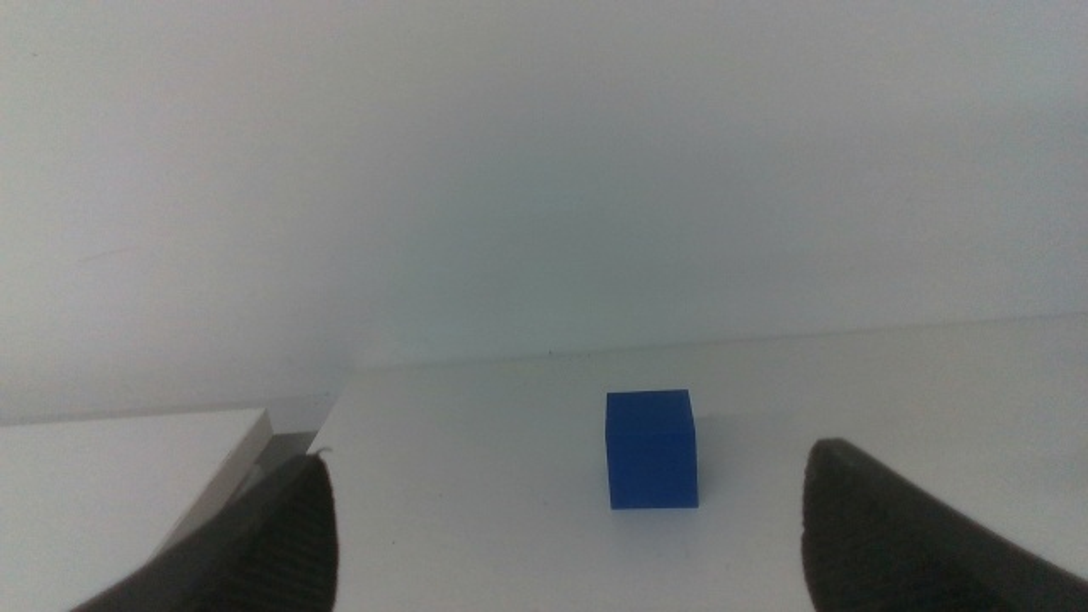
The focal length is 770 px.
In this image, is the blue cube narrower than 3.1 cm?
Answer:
No.
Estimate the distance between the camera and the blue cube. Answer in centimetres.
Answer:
Roughly 44.1 cm.
